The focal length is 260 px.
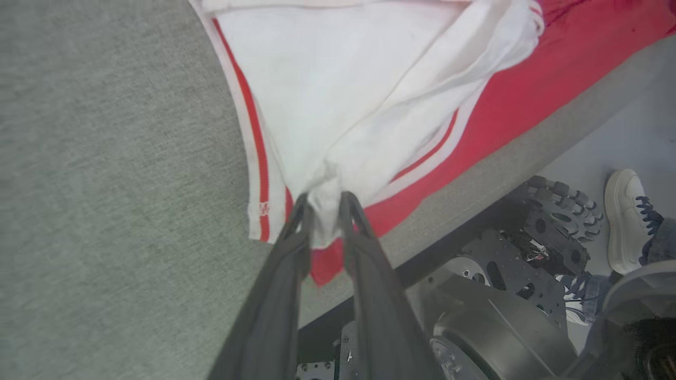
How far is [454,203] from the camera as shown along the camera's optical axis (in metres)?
0.167

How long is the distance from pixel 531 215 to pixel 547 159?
0.301 metres

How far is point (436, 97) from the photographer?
12.8 centimetres

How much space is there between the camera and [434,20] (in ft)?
0.416

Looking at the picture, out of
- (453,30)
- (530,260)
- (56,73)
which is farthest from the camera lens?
(530,260)

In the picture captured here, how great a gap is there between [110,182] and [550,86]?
257 millimetres

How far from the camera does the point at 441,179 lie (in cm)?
15.6

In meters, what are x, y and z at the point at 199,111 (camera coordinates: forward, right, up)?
(0.112, -0.060, 0.029)

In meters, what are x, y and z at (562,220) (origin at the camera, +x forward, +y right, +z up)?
(0.456, 0.405, -0.076)

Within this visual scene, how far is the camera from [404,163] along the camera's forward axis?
0.132 m

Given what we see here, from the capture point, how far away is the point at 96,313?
0.332ft

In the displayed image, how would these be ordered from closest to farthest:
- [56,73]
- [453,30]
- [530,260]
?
[56,73] < [453,30] < [530,260]

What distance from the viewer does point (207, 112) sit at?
0.113 m

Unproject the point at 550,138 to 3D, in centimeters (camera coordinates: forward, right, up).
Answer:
(19.3, 16.1, 3.1)

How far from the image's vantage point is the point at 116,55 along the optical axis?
0.333ft

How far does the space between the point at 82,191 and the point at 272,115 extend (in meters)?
0.081

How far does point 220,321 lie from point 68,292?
6.1cm

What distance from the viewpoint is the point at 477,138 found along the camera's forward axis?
159 mm

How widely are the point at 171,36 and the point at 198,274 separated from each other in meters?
0.104

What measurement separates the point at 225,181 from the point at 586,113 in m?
0.274

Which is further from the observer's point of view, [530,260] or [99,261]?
[530,260]

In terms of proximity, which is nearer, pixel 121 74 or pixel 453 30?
pixel 121 74
